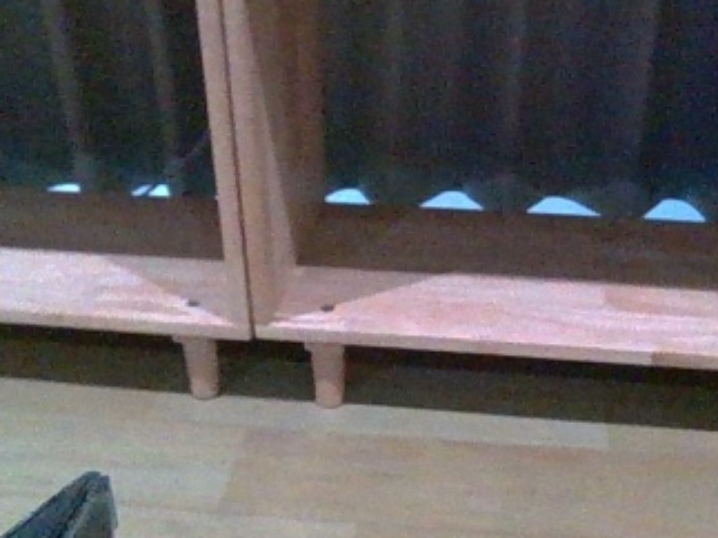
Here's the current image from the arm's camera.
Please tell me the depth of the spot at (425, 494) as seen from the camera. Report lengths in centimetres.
The camera is 84.2 cm from the spot at (425, 494).
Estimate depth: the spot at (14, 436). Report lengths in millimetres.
Maybe 924 mm.
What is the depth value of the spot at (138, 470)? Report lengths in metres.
Roughly 0.875 m from the viewpoint.
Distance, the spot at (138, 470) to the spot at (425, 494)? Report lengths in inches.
Estimated: 11.2 in.
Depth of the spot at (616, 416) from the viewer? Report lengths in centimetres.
Depth: 92.0 cm.
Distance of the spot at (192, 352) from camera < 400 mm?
No
